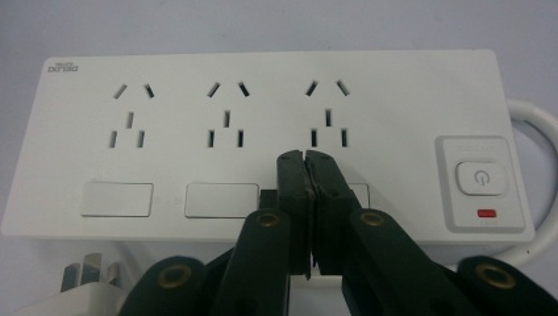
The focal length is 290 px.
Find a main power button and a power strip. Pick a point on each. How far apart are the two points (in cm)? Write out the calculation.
Main power button: pixel (481, 178), depth ≈ 11.1 cm
Power strip: pixel (263, 132), depth ≈ 12.3 cm
Offset in the image plane ≈ 8.7 cm
Depth offset = 12.3 - 11.1 = 1.2 cm
Total distance = sqrt(offset in the image plane^2 + depth offset^2) = sqrt(8.7^2 + 1.2^2) = 8.8 cm
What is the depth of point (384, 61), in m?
0.130
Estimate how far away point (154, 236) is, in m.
0.112
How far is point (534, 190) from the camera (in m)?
0.134
